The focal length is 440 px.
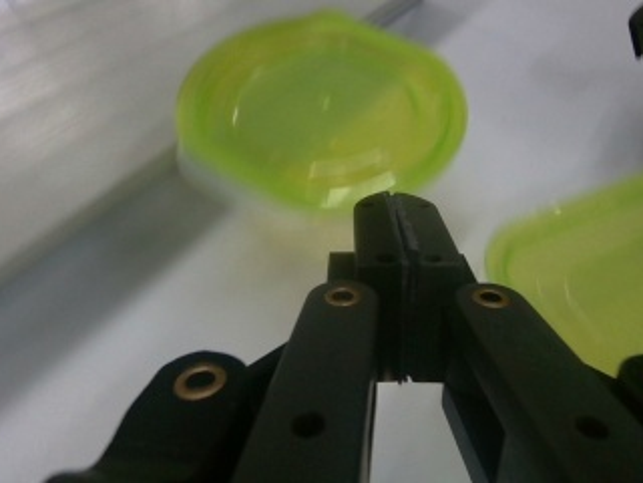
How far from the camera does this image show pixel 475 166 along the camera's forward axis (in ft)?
0.754

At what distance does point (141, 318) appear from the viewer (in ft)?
0.587

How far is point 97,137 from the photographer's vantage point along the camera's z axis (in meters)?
0.213

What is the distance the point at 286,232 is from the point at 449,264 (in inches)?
4.92

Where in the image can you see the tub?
(322, 111)

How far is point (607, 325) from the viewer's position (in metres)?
0.179

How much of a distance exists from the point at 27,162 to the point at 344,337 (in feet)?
0.644

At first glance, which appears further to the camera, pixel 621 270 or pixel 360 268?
pixel 621 270

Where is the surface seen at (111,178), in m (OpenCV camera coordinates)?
(-0.091, -0.028, 0.200)

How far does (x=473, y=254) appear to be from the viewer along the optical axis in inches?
7.79

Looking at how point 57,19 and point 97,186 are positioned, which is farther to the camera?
point 57,19

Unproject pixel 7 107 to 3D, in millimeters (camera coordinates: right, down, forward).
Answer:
(-150, -64, 223)

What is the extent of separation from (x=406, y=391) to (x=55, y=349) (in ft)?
0.436

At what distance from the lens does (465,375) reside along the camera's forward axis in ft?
0.243

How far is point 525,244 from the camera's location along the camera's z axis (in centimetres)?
20.2

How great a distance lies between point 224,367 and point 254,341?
0.111 metres

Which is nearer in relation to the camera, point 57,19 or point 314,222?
point 314,222

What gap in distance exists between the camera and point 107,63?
24.4 cm
